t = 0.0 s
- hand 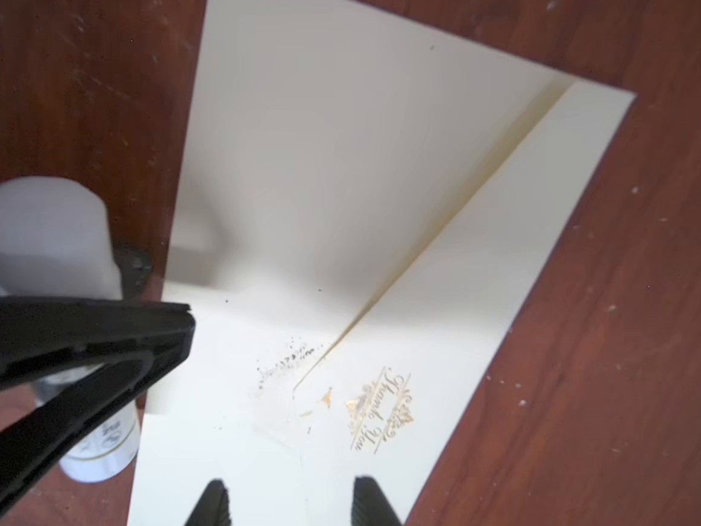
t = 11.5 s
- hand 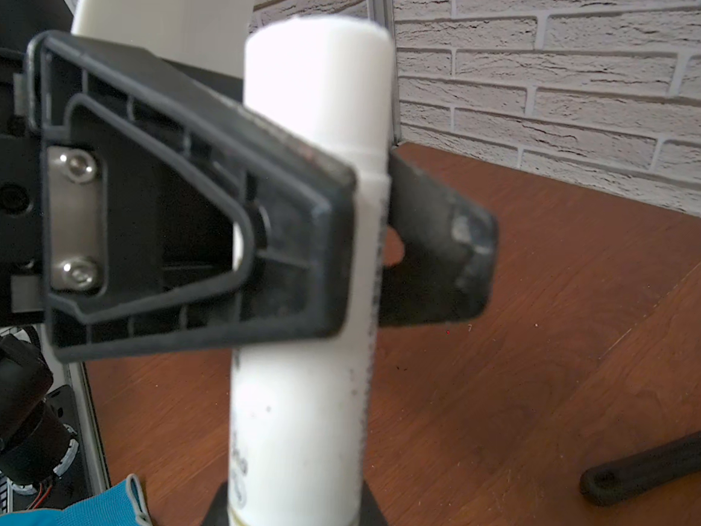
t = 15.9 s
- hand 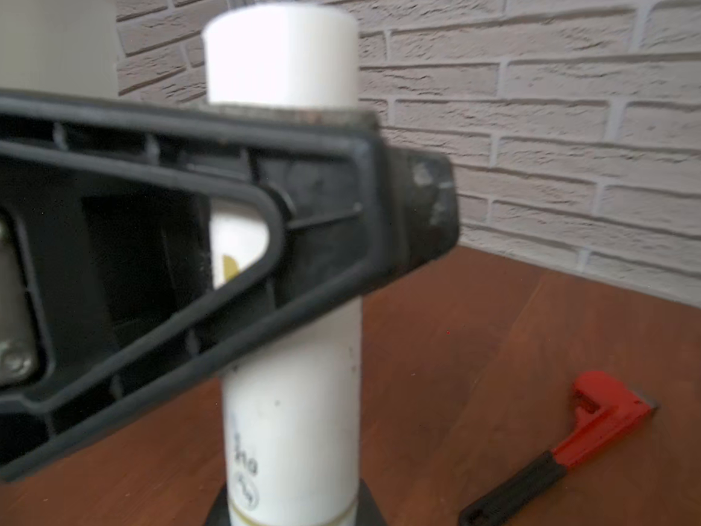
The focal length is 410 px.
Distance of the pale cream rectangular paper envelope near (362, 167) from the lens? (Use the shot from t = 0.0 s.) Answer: approx. 0.118 m
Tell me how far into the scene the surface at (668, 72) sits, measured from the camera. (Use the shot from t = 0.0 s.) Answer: approx. 0.121 m
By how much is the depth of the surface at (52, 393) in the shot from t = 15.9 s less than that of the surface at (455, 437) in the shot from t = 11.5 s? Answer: 0.315 m
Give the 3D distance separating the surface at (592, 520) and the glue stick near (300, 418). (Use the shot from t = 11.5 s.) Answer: approx. 0.348 m
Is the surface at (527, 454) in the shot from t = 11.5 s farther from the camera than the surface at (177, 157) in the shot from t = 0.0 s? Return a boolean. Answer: true
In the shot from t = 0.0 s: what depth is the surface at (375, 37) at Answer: approx. 0.107 m
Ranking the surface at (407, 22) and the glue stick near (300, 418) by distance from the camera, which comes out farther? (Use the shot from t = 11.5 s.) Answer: the surface at (407, 22)
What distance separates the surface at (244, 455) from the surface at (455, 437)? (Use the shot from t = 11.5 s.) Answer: approx. 0.349 m
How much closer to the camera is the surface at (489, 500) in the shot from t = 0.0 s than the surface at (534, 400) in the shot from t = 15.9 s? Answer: 0.283 m
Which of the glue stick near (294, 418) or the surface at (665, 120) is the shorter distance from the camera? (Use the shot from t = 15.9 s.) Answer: the glue stick near (294, 418)
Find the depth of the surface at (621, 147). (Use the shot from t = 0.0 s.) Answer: approx. 0.127 m
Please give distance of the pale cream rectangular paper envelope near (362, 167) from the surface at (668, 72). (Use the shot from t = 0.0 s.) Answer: approx. 0.082 m
